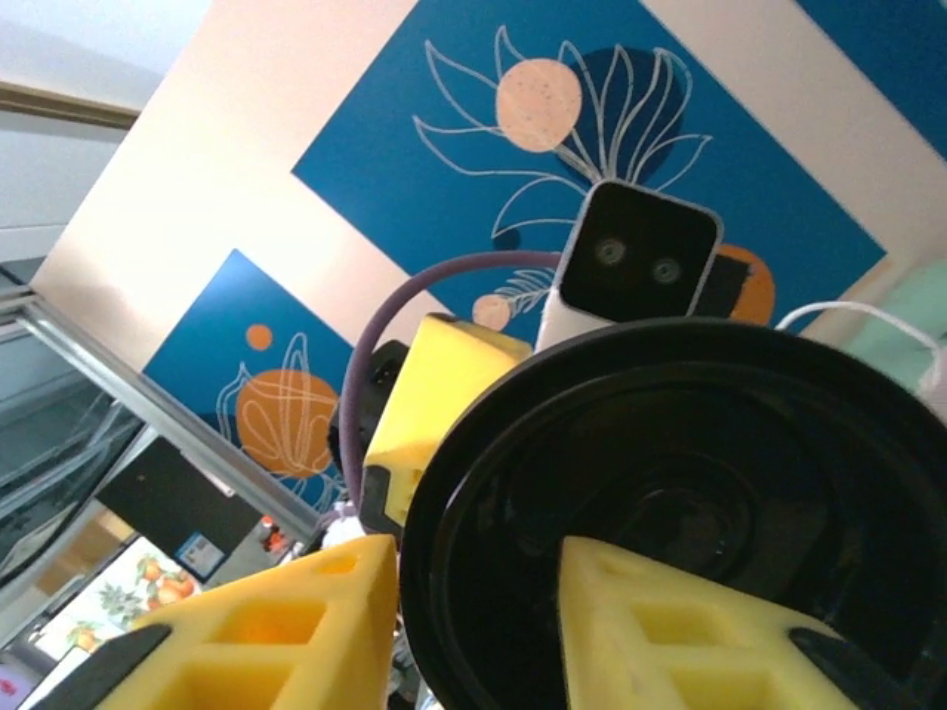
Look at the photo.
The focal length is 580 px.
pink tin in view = N
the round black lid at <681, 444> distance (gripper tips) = 0.04 m
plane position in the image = plane not found
